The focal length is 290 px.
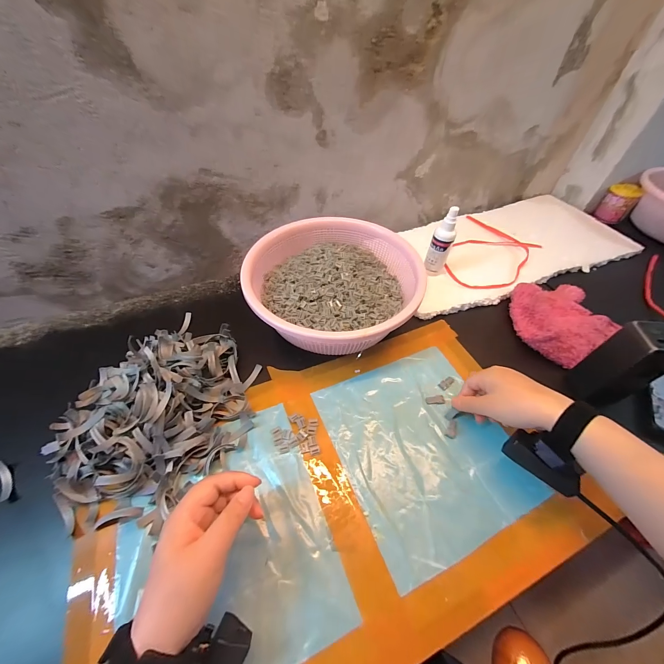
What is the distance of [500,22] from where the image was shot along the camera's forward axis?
1.473 feet

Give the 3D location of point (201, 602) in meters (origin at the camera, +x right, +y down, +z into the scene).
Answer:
(-0.097, 0.202, 0.219)

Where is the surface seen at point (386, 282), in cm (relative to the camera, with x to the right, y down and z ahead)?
(9.4, -8.6, 51.0)

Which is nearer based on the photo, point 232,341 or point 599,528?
point 599,528

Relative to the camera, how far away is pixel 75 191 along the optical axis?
1.305 feet

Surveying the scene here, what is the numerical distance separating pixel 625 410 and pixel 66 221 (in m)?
0.864

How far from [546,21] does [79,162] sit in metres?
0.734

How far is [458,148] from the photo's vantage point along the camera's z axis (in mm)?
567

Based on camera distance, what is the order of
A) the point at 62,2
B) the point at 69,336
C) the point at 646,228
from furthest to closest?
the point at 646,228, the point at 69,336, the point at 62,2

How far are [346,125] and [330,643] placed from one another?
2.145ft

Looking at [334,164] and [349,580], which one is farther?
[334,164]

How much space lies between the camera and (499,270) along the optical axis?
1.916 ft

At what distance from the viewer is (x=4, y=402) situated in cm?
55.9

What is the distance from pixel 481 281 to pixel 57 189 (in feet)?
2.265

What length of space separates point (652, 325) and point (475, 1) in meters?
0.502

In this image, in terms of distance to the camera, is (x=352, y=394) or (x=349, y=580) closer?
(x=349, y=580)

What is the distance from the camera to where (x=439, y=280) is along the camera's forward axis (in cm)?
56.4

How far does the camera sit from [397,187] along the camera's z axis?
0.596 meters

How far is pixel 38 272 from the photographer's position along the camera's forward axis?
457 millimetres

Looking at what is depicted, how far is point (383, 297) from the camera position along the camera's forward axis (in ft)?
1.584

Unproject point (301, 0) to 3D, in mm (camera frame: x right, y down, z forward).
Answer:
(-37, -400, 353)

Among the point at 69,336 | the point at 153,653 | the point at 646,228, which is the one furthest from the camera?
the point at 646,228

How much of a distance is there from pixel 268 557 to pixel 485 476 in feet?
0.875
